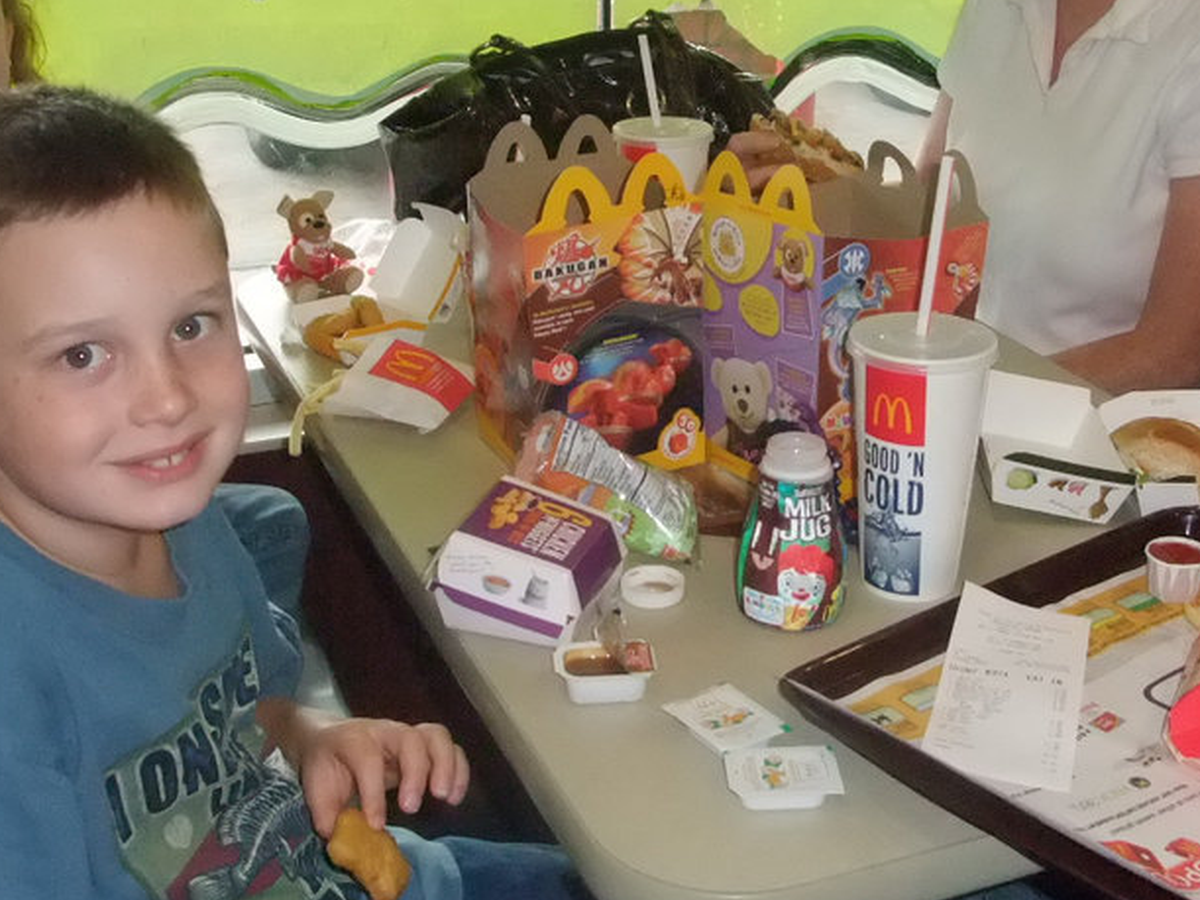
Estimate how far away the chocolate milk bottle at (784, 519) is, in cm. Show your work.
Opposite edges: (795, 431), (787, 632)
Real size ≈ 13.5 cm
Size in the image = √((795 − 787)² + (632 − 431)²) = 201 px
Focal length ≈ 1720 px
Depth = focal length × real size / size in the image = 1720 × 13.5 / 201 = 115.5 cm
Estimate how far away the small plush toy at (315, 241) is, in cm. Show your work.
Opposite edges: (320, 190), (320, 299)
Real size ≈ 11.7 cm
Size in the image = 299 − 190 = 109 px
Depth = focal length × real size / size in the image = 1720 × 11.7 / 109 = 184.6 cm
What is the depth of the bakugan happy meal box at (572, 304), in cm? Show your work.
Opposite edges: (587, 115), (587, 425)
Real size ≈ 24.4 cm
Size in the image = 425 − 115 = 310 px
Depth = focal length × real size / size in the image = 1720 × 24.4 / 310 = 135.4 cm
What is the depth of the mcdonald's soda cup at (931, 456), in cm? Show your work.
Opposite edges: (922, 317), (922, 602)
Real size ≈ 19.3 cm
Size in the image = 602 − 317 = 285 px
Depth = focal length × real size / size in the image = 1720 × 19.3 / 285 = 116.5 cm
